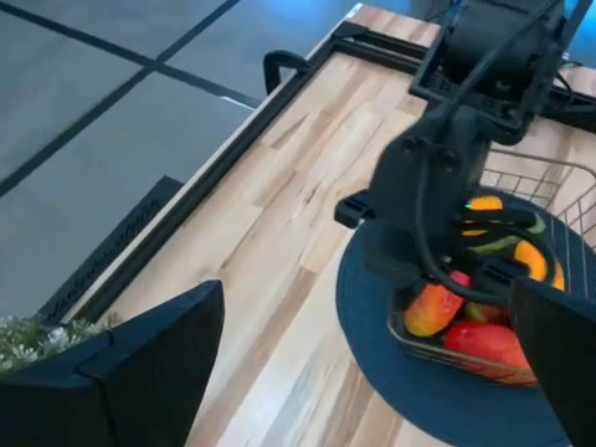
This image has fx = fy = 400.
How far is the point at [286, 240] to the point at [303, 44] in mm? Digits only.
2028
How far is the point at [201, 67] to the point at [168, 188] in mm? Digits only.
1465
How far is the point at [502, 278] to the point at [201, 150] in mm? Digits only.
1740
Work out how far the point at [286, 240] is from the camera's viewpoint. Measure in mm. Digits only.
601
